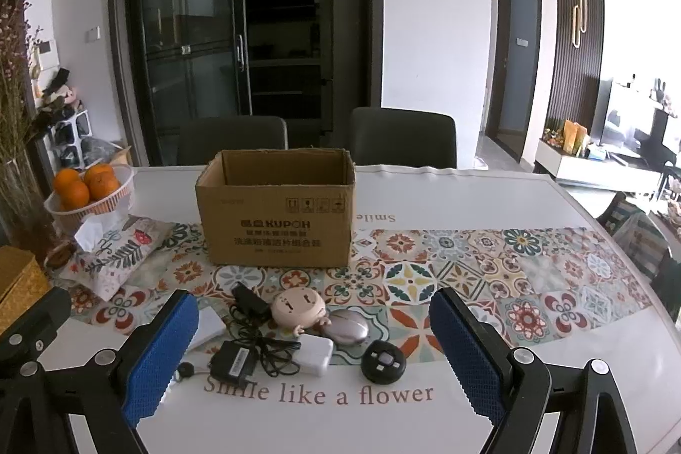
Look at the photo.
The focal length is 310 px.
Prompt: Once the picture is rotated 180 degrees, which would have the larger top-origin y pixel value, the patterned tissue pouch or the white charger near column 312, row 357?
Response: the patterned tissue pouch

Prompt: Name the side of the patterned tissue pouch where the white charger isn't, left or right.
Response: left

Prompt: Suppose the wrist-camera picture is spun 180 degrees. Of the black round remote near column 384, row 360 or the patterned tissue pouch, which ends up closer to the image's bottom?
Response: the patterned tissue pouch

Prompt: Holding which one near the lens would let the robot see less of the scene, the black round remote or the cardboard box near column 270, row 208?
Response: the cardboard box

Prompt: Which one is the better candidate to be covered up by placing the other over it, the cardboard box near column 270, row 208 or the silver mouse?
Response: the silver mouse

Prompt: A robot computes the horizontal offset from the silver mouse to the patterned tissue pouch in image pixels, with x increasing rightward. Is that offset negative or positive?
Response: negative

